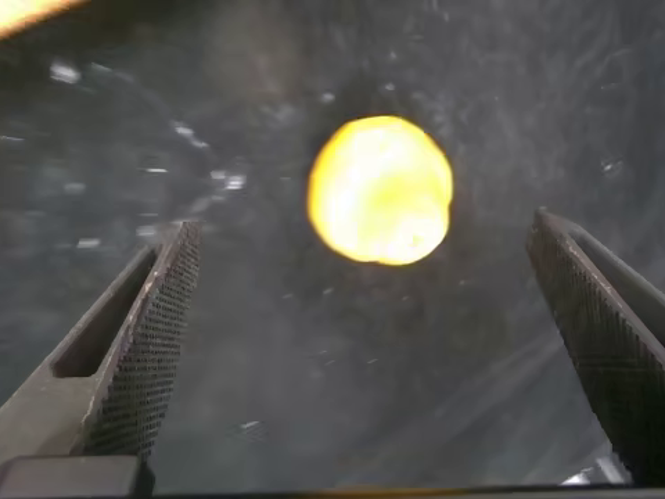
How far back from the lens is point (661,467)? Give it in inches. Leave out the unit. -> 3.0
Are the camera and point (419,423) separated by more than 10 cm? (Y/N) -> Y
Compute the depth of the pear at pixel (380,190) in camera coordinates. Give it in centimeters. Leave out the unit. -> 20.4
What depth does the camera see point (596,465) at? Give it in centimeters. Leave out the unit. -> 38.9
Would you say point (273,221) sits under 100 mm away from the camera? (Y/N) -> N
